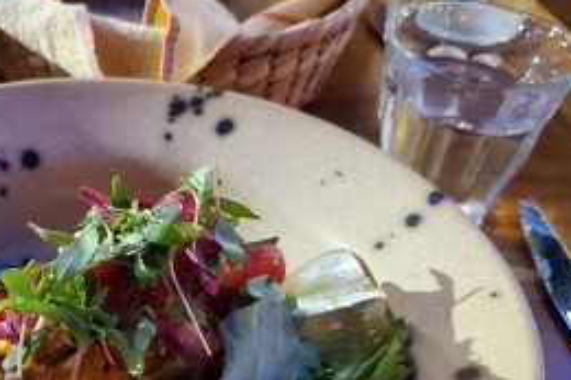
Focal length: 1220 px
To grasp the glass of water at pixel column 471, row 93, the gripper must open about 8 centimetres.
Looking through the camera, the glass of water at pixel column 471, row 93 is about 56 centimetres away.
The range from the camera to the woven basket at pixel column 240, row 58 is 57 centimetres.
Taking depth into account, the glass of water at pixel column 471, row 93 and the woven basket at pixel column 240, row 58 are 11 centimetres apart.
